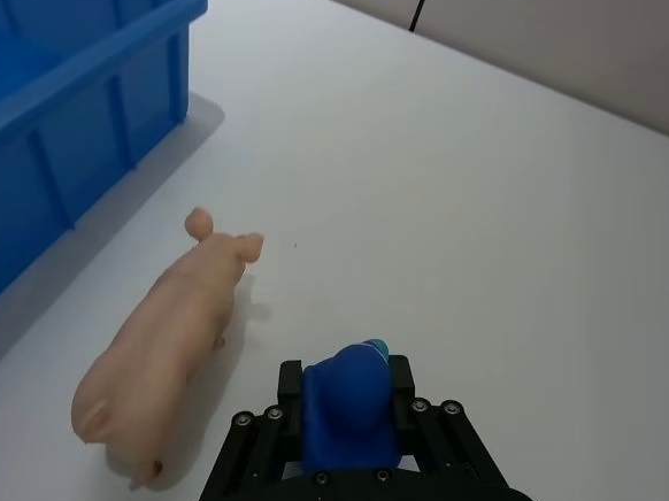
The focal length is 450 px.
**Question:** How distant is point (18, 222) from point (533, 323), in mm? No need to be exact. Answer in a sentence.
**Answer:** Point (533, 323) and point (18, 222) are 240mm apart.

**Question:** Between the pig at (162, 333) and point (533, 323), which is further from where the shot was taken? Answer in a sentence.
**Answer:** Seen from the camera, of point (533, 323) and the pig at (162, 333) the further one is point (533, 323).

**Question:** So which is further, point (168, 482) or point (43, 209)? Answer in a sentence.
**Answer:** When point (168, 482) and point (43, 209) are compared by camera distance, the farther is point (43, 209).

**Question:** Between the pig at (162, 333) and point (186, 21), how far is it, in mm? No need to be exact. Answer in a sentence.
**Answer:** The 3D distance between point (186, 21) and the pig at (162, 333) comes to 157mm.

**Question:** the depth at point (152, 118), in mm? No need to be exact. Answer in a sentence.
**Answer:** Judging by eye, point (152, 118) is 236mm from the camera.

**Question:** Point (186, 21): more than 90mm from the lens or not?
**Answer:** yes

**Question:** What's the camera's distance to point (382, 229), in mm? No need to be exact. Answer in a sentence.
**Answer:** The z-distance from the camera to point (382, 229) is 254mm.

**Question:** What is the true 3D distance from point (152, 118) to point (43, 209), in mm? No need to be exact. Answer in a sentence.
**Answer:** A string stretched from point (152, 118) to point (43, 209) would measure 78mm.

